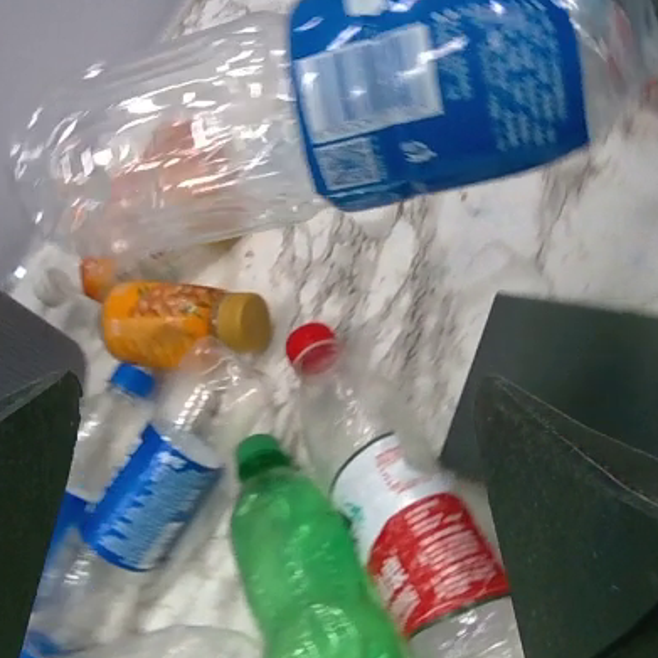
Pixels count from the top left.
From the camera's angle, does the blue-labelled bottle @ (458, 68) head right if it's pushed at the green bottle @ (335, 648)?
no
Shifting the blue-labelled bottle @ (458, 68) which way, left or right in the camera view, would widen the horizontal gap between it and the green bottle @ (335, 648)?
right
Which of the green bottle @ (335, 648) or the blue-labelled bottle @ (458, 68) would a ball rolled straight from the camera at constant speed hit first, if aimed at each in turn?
the blue-labelled bottle
